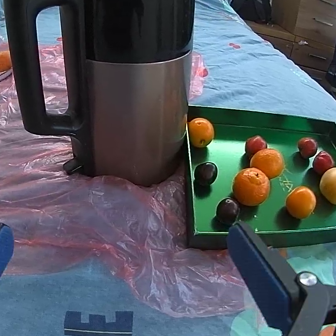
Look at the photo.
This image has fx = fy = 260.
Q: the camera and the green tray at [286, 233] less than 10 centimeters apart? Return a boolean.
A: false
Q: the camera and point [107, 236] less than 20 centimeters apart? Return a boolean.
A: false
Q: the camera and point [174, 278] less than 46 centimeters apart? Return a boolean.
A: true
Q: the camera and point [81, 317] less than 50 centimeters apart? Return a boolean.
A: true
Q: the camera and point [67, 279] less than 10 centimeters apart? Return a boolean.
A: false
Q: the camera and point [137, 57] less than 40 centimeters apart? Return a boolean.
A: true
